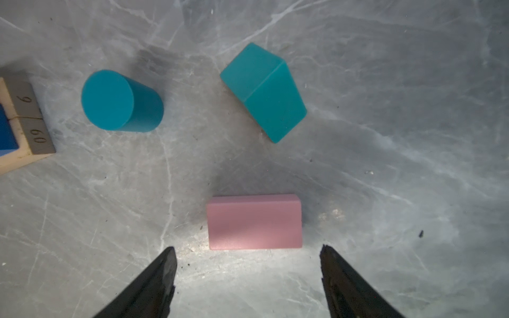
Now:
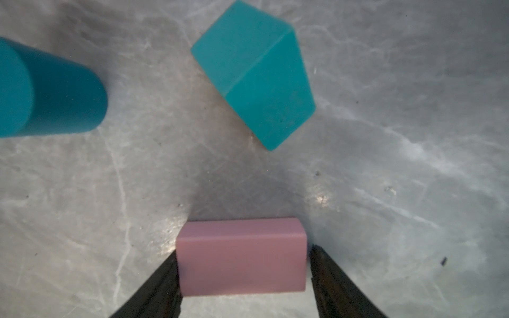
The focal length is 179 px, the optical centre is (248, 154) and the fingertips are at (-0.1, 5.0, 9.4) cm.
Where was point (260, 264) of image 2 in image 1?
[268, 223]
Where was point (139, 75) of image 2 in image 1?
[185, 93]
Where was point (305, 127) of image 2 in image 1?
[300, 125]
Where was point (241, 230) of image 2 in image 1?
[254, 199]
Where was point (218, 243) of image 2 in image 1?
[238, 207]
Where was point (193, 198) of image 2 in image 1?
[218, 179]
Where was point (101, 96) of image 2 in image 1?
[160, 107]
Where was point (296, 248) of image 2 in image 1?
[294, 211]
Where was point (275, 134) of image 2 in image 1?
[278, 131]
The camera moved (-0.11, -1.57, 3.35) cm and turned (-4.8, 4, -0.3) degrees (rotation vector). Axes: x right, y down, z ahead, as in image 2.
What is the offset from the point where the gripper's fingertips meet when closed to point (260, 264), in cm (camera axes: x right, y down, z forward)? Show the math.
Same point in image 1: (268, 223)
Lens distortion: small
Without the rotation = (268, 223) rotated by (4.8, -4, 0.3) degrees = (255, 206)
Parallax in y = 206 - 264 = -58 px
Pixels from centre = 206 - 154 = 52 px
Depth = (focal length * move down - pixels from centre * move ahead) / parallax = (179 * (-1.57) - 52 * 3.35) / (-58) = (-281.03 - 174.2) / (-58) = -455.23 / (-58) = 7.8 cm
Right of the camera ≈ 0.5 cm
Down from the camera ≈ 4.5 cm
From the fingertips = (right, down, depth) - fingertips = (0.5, 4.5, 7.8) - (-0.1, 5.0, 9.4) = (0.6, -0.5, -1.6) cm
Would the fingertips close on that exact spot? maybe
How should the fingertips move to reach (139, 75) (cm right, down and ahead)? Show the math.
Same point in image 1: (185, 93)
Lens distortion: small
Without the rotation = (185, 93) rotated by (4.8, -4, 0.3) degrees = (169, 73)
Parallax in x = 169 - 139 = 30 px
Pixels from centre = 169 - 248 = -79 px
Depth = (focal length * move right - pixels from centre * move ahead) / parallax = (179 * (-0.11) - (-79) * 3.35) / 30 = (-19.69 - (-264.65)) / 30 = 244.96 / 30 = 8.2 cm
Right of the camera ≈ -5.0 cm
Down from the camera ≈ -3.4 cm
From the fingertips = (right, down, depth) - fingertips = (-5.0, -3.4, 8.2) - (-0.1, 5.0, 9.4) = (-4.9, -8.4, -1.2) cm
Would the fingertips close on that exact spot? no
